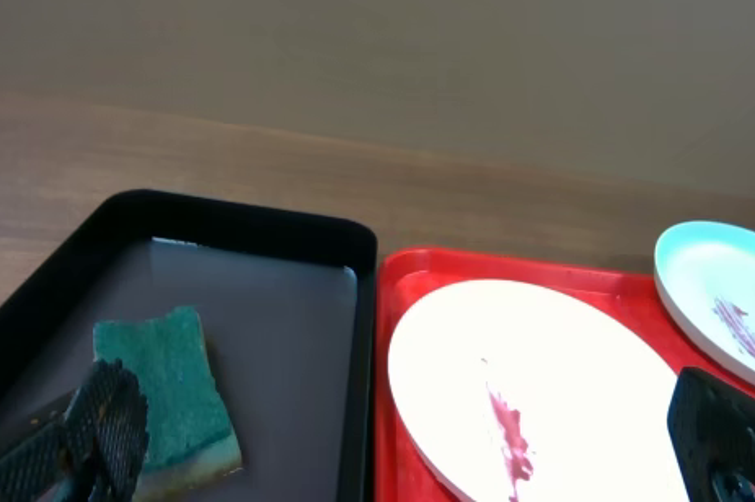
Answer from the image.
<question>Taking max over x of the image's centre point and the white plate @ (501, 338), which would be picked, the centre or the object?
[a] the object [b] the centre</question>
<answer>[a] the object</answer>
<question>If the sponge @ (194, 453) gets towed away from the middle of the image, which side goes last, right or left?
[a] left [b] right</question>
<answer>[b] right</answer>
